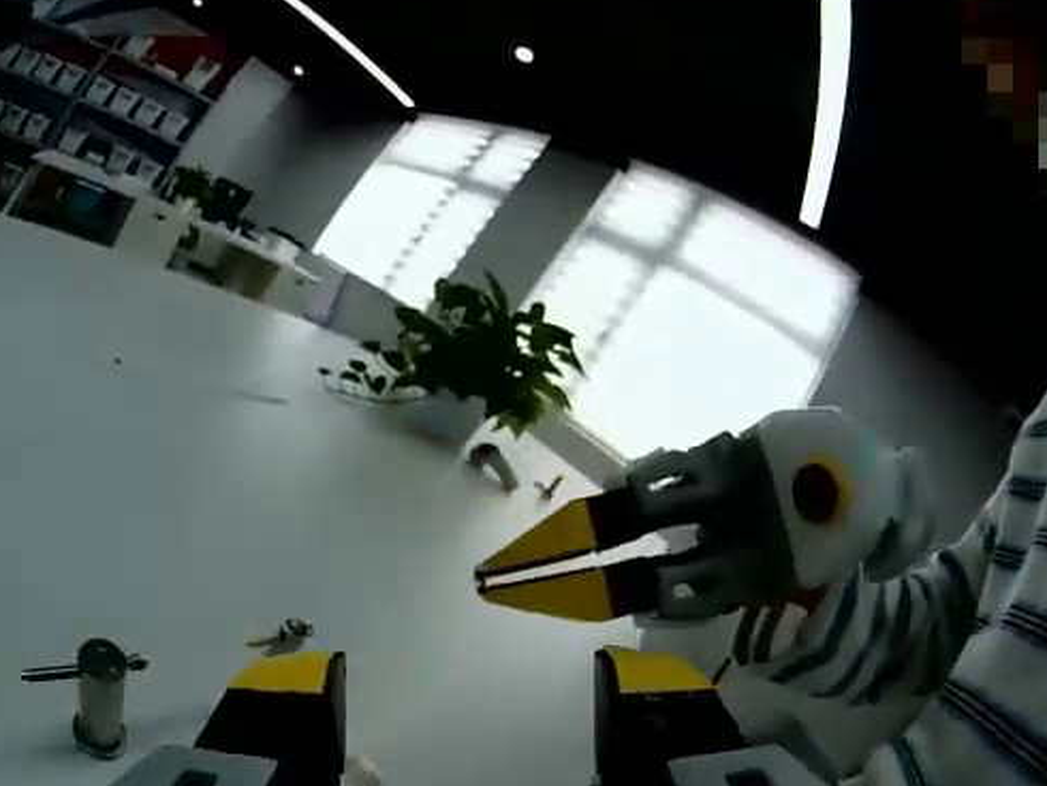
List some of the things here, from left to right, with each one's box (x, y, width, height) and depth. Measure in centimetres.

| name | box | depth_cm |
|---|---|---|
| green potted plant | [169, 164, 45, 45] | 223.8 |
| green potted plant | [321, 271, 260, 169] | 89.2 |
| small metal part | [466, 442, 53, 51] | 94.1 |

